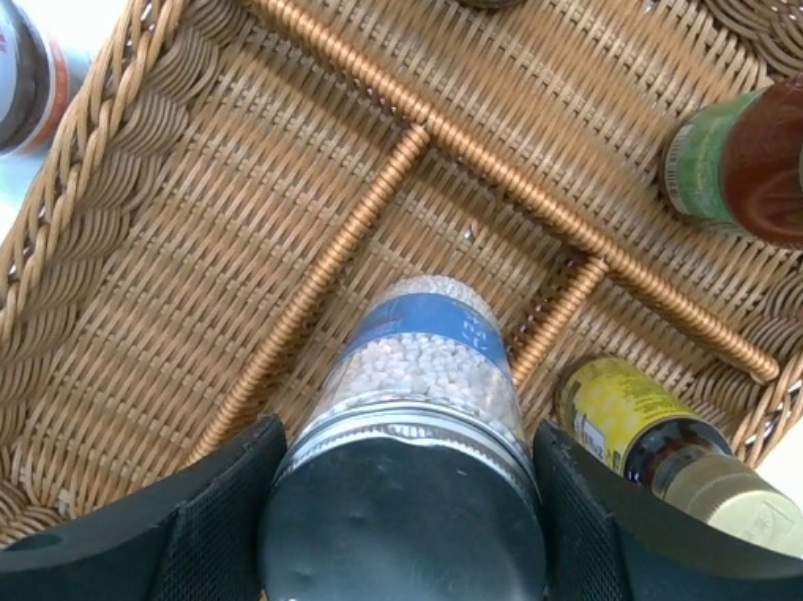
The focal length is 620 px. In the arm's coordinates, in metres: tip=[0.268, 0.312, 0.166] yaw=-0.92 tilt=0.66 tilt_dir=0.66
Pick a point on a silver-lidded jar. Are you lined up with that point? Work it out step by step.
Silver-lidded jar: pixel (406, 567)
Where the gripper would land if lowered vertically: (409, 432)
Gap right in the image ≈ 0.001 m
Gap up in the image ≈ -0.012 m
Image right, in the arm's axes = (cos(yaw), sin(yaw)) = (cos(-0.92), sin(-0.92)) = (0.606, -0.796)
Image up, in the arm's axes = (-sin(yaw), cos(yaw)) = (0.796, 0.606)
Move = gap right · image right + gap up · image up = 0.001 · (0.606, -0.796) + (-0.012) · (0.796, 0.606) = (-0.009, -0.008) m
New position = tip + move = (0.268, 0.312) + (-0.009, -0.008) = (0.259, 0.304) m
Distance to move = √((-0.009)² + (-0.008)²) = 0.012 m
Lined up (within 0.02 m)? 0.012 < 0.02, so yes
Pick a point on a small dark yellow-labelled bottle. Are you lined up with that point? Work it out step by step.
Small dark yellow-labelled bottle: pixel (616, 410)
Where the gripper would land if lowered vertically: (409, 432)
Gap right in the image ≈ 0.071 m
Gap up in the image ≈ -0.017 m (as if seen from straight overhead; perspective puts the point's pixel above the landing spot)
Image right, in the arm's axes = (cos(yaw), sin(yaw)) = (cos(-0.92), sin(-0.92)) = (0.606, -0.796)
Image up, in the arm's axes = (-sin(yaw), cos(yaw)) = (0.796, 0.606)
Move = gap right · image right + gap up · image up = 0.071 · (0.606, -0.796) + (-0.017) · (0.796, 0.606) = (0.029, -0.067) m
New position = tip + move = (0.268, 0.312) + (0.029, -0.067) = (0.297, 0.245) m
Distance to move = √(0.029² + (-0.067)²) = 0.073 m
Lined up (within 0.02 m)? 0.073 ≥ 0.02, so no
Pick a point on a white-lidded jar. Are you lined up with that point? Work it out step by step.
White-lidded jar: pixel (5, 82)
Where the gripper would land if lowered vertically: (409, 432)
Gap right in the image ≈ -0.130 m
Gap up in the image ≈ 0.092 m
Image right, in the arm's axes = (cos(yaw), sin(yaw)) = (cos(-0.92), sin(-0.92)) = (0.606, -0.796)
Image up, in the arm's axes = (-sin(yaw), cos(yaw)) = (0.796, 0.606)
Move = gap right · image right + gap up · image up = -0.130 · (0.606, -0.796) + 0.092 · (0.796, 0.606) = (-0.006, 0.159) m
New position = tip + move = (0.268, 0.312) + (-0.006, 0.159) = (0.262, 0.471) m
Distance to move = √((-0.006)² + 0.159²) = 0.159 m
Lined up (within 0.02 m)? 0.159 ≥ 0.02, so no
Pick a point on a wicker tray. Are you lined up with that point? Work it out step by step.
Wicker tray: pixel (280, 145)
Where the gripper would land if lowered vertically: (409, 432)
Gap right in the image ≈ -0.064 m
Gap up in the image ≈ 0.083 m
Image right, in the arm's axes = (cos(yaw), sin(yaw)) = (cos(-0.92), sin(-0.92)) = (0.606, -0.796)
Image up, in the arm's axes = (-sin(yaw), cos(yaw)) = (0.796, 0.606)
Move = gap right · image right + gap up · image up = -0.064 · (0.606, -0.796) + 0.083 · (0.796, 0.606) = (0.027, 0.101) m
New position = tip + move = (0.268, 0.312) + (0.027, 0.101) = (0.295, 0.413) m
Distance to move = √(0.027² + 0.101²) = 0.105 m
Lined up (within 0.02 m)? 0.105 ≥ 0.02, so no
